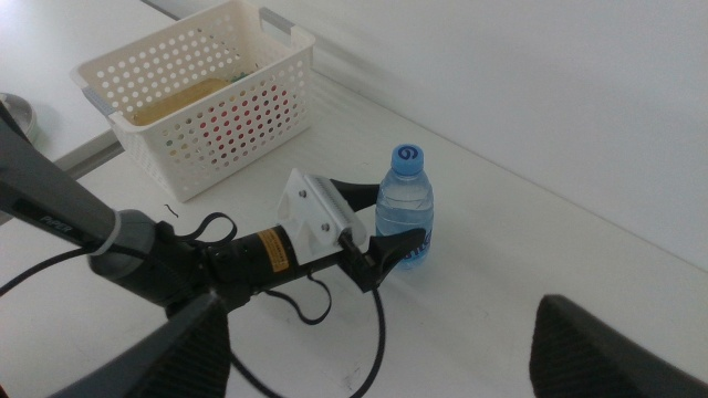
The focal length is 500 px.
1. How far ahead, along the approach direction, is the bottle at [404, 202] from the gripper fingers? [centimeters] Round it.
38
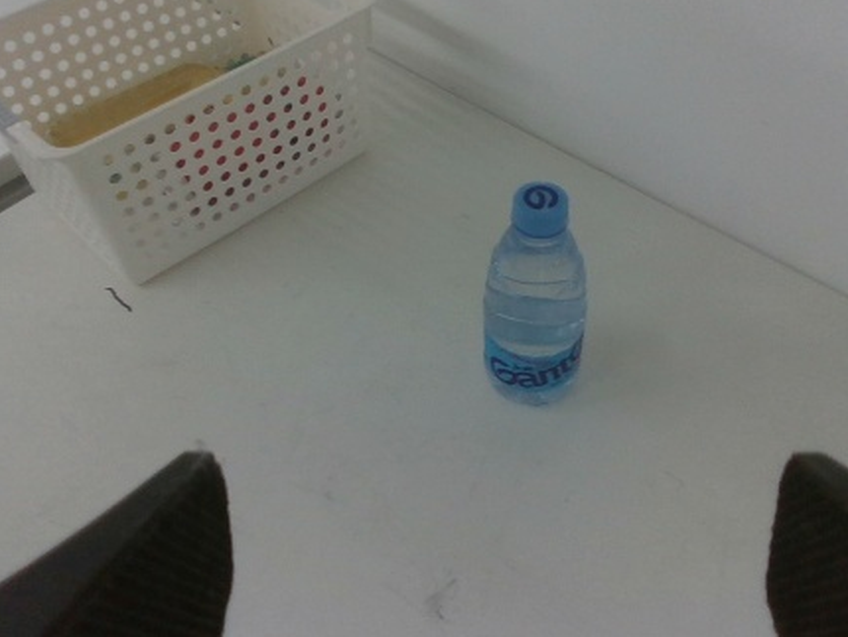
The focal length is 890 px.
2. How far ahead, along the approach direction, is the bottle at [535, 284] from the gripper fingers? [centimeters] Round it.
38
